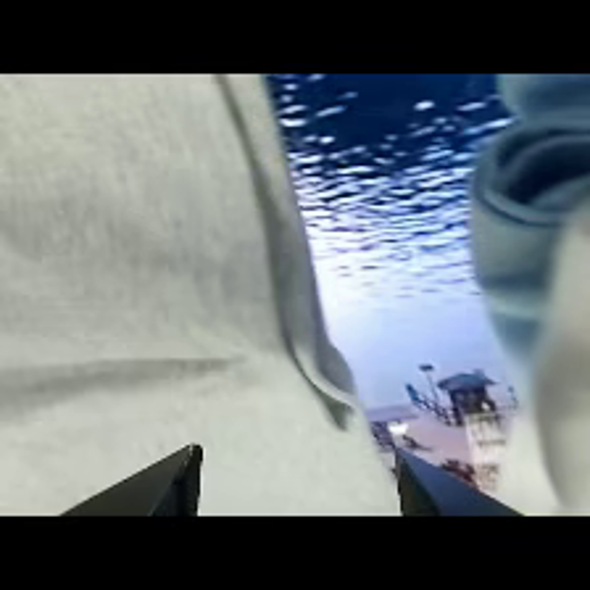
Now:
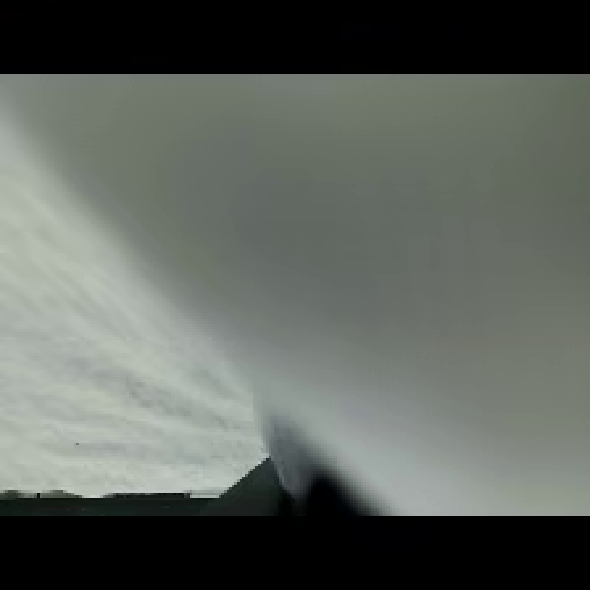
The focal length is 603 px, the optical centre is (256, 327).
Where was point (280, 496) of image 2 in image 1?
on the gripper
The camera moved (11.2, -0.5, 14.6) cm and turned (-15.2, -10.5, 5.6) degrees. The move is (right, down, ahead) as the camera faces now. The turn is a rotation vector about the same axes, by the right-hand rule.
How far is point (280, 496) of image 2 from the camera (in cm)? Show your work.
Match in image 1: it moves with the camera, so can't triangulate
Depth by eye: about 12.9 cm
